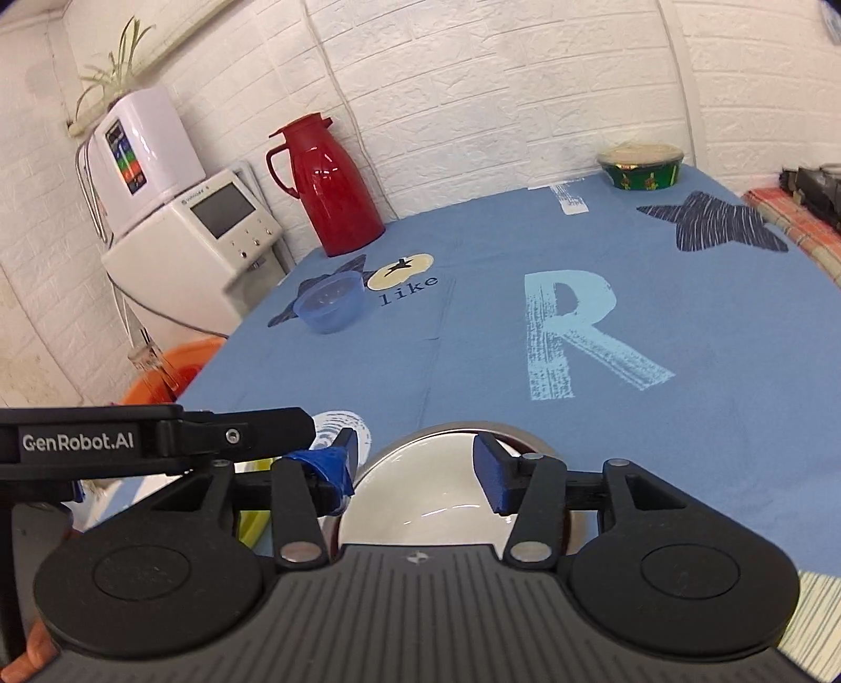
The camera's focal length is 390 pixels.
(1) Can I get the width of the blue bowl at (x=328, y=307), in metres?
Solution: Roughly 0.086 metres
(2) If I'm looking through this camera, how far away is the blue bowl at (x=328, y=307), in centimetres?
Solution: Roughly 46.5 centimetres
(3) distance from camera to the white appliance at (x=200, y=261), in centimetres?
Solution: Roughly 70.7 centimetres
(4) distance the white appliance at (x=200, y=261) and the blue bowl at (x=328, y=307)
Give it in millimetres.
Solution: Roughly 439 millimetres
